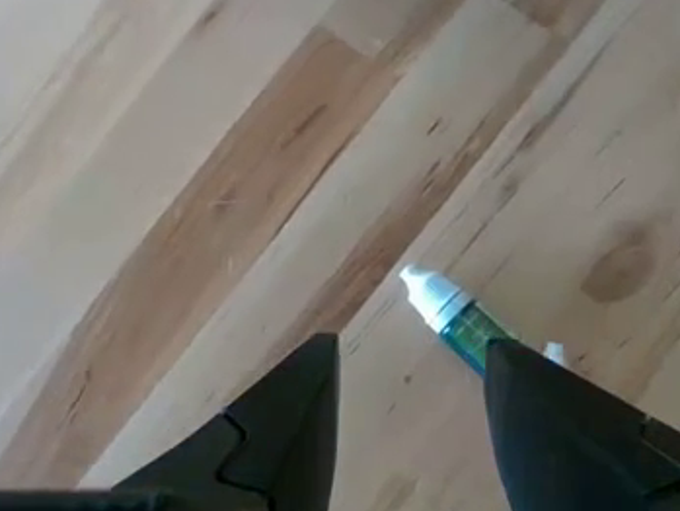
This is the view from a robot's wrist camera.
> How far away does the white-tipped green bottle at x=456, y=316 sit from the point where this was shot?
0.221 meters
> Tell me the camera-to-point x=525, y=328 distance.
0.230 meters
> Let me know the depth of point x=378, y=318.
0.241 meters
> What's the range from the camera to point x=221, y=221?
0.260 meters
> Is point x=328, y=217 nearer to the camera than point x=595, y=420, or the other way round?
point x=595, y=420
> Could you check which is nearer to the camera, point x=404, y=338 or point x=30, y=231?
point x=404, y=338
